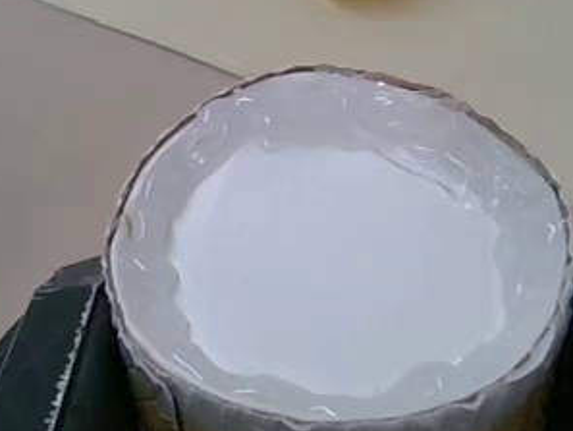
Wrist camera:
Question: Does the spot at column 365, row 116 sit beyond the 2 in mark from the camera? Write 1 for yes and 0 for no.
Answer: 1

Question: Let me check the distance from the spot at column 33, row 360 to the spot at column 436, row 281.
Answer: Roughly 4.1 cm.

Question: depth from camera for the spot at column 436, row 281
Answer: Roughly 7.9 cm.

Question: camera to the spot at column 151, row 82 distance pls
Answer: Roughly 34.4 cm.

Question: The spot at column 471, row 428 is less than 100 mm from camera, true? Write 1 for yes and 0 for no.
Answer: 1

